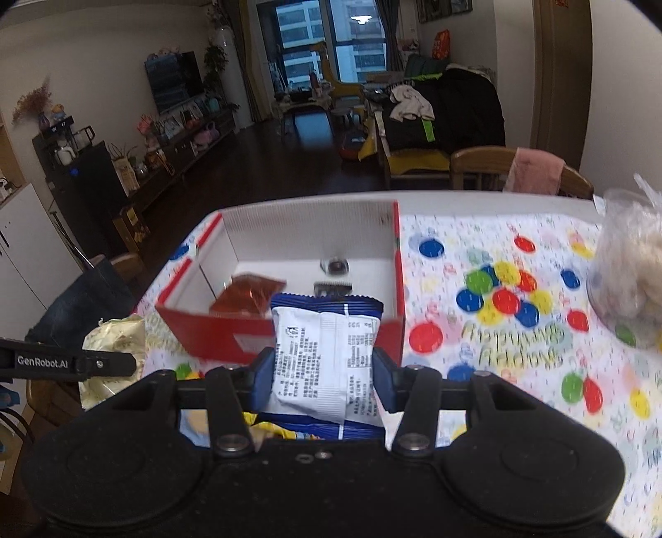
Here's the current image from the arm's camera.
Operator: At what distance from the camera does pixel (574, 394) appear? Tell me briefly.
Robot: Estimated at 0.26m.
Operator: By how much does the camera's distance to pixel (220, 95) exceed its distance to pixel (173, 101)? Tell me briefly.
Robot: Depth difference is 0.76m.
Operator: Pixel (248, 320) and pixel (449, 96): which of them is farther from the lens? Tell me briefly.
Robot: Pixel (449, 96), it's more distant.
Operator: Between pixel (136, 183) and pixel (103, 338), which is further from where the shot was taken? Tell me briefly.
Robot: The more distant is pixel (136, 183).
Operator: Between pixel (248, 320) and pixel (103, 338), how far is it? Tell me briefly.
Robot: roughly 0.14m
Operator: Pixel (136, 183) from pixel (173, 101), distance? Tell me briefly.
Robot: I'd say 1.56m.
